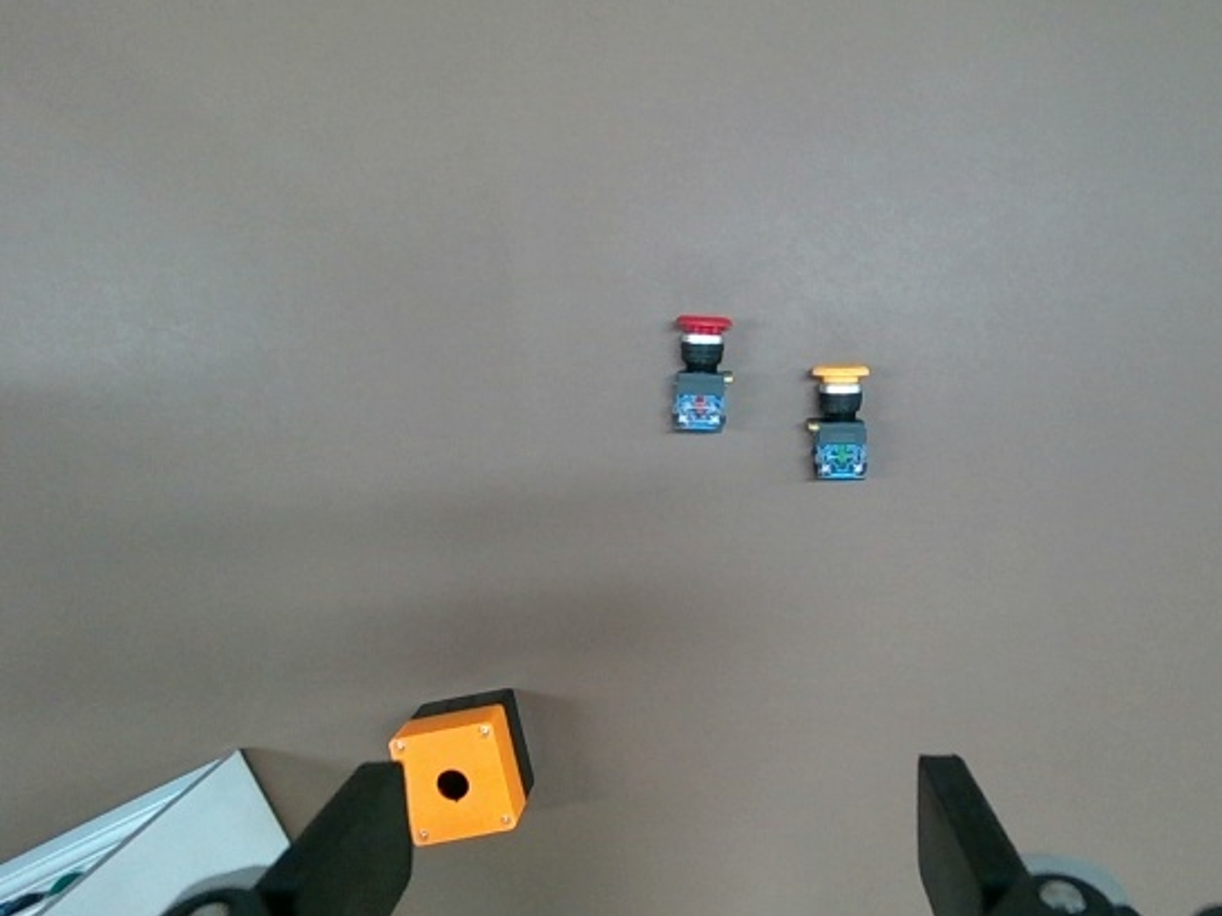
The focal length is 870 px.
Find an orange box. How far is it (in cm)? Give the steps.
Position in the image: (459, 747)
Endpoints: (448, 699), (475, 835)
Apparent size = sqrt((475 - 448)^2 + (835 - 699)^2) = 139 px
True size ≈ 9.6 cm
Distance = focal length * true size / apparent size = 870 * 9.6 / 139 = 60.1 cm
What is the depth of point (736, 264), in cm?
59.9
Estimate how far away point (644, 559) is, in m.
0.63
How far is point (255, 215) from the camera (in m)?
0.60
